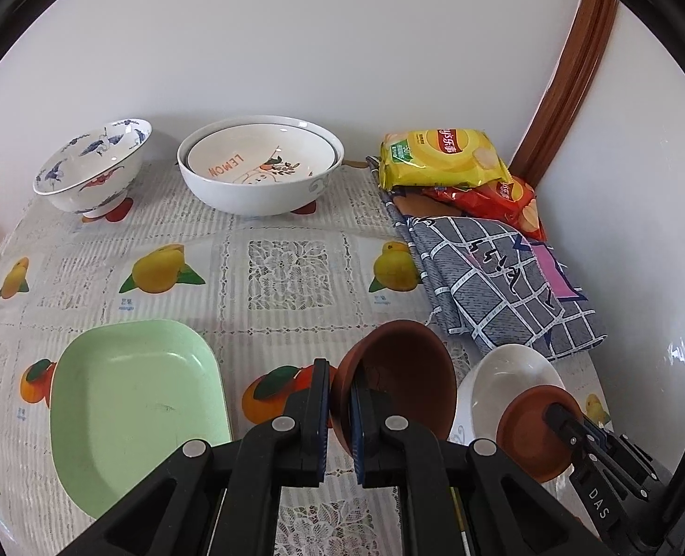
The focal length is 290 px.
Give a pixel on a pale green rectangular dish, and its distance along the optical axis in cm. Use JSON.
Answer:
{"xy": [131, 409], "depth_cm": 14.9}

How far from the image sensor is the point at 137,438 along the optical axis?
5.45 inches

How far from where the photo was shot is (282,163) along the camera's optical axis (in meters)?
0.37

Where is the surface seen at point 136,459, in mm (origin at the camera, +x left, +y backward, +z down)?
(142, -128, 122)

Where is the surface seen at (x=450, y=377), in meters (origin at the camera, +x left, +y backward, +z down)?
(-0.054, -0.129, 0.048)

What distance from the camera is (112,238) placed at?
0.828ft

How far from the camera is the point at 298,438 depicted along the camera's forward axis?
7.3 cm

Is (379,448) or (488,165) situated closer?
(379,448)

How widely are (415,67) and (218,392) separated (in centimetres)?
48.9

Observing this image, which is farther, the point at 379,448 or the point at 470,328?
the point at 470,328

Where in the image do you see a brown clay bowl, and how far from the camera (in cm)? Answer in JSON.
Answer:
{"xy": [401, 371], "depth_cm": 13.9}

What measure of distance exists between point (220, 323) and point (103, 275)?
0.489 feet

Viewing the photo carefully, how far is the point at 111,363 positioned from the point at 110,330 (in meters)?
0.03

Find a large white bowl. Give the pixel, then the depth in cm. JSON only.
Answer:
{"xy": [257, 189], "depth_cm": 24.7}

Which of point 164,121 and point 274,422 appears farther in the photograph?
point 164,121

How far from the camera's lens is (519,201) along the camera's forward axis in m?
0.36

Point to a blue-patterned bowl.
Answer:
(93, 167)

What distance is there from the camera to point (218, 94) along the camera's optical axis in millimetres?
326

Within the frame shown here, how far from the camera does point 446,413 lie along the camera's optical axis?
0.12m

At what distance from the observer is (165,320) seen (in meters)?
0.17

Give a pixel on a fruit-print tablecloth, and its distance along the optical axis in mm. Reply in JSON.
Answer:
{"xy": [290, 269], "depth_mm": 276}

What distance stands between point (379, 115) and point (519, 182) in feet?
0.82
